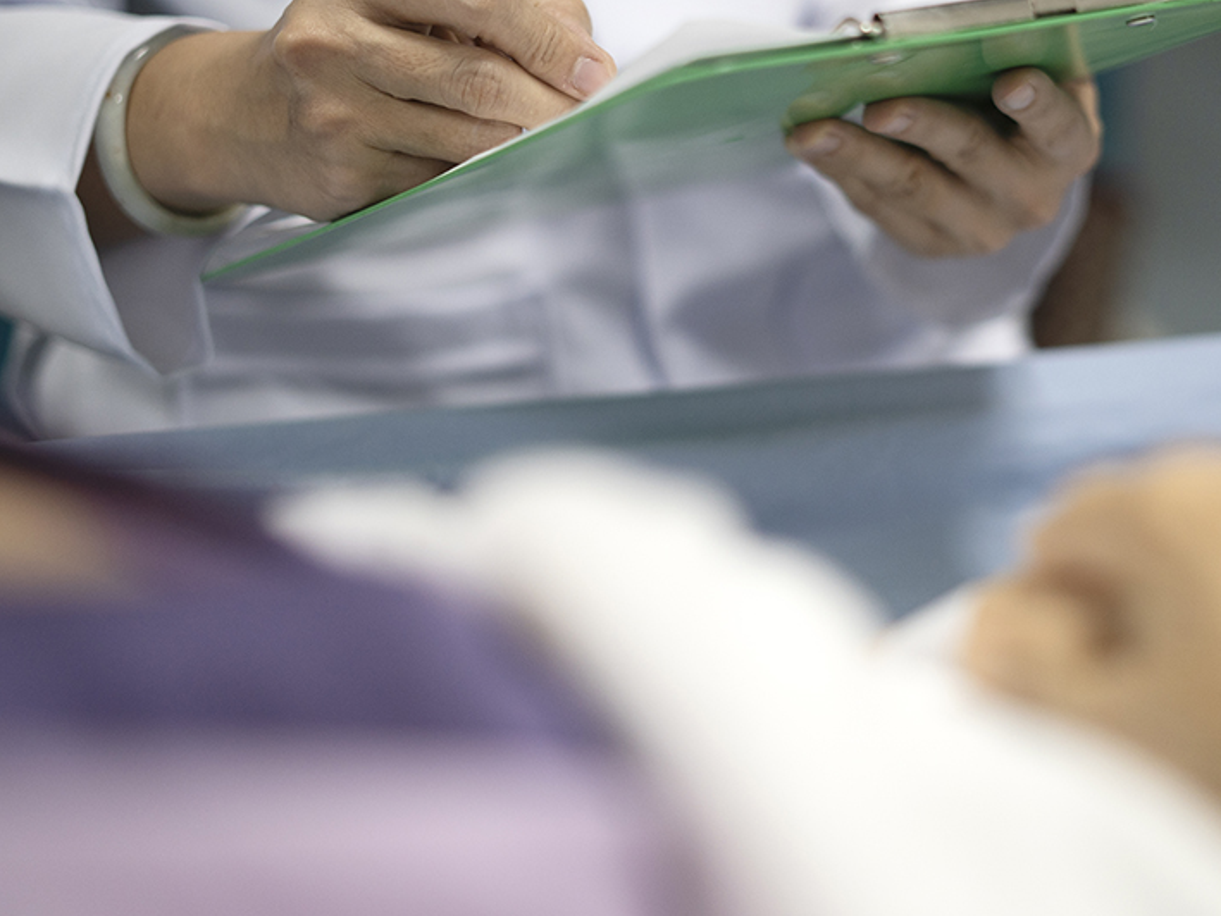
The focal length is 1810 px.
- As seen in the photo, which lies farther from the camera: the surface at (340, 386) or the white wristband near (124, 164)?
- the surface at (340, 386)
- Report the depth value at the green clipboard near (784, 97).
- 48.0 centimetres
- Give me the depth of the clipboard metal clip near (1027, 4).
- 45.3 centimetres
